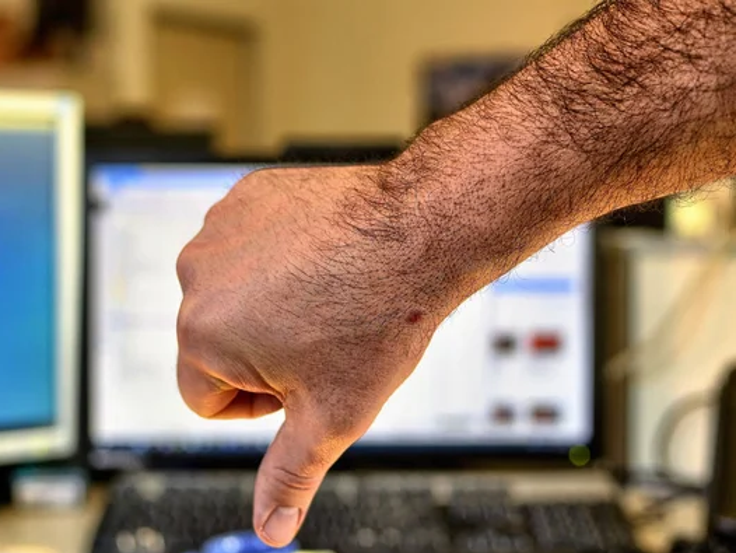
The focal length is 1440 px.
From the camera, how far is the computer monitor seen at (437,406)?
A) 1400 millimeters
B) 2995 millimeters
A
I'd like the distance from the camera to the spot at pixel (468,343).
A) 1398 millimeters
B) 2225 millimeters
A
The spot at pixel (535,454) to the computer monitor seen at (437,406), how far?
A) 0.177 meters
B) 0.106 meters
B
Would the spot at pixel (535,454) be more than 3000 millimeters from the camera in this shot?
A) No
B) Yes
A
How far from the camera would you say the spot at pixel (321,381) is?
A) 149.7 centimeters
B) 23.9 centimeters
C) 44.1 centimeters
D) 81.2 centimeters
D
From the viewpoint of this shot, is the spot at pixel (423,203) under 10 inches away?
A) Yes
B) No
B
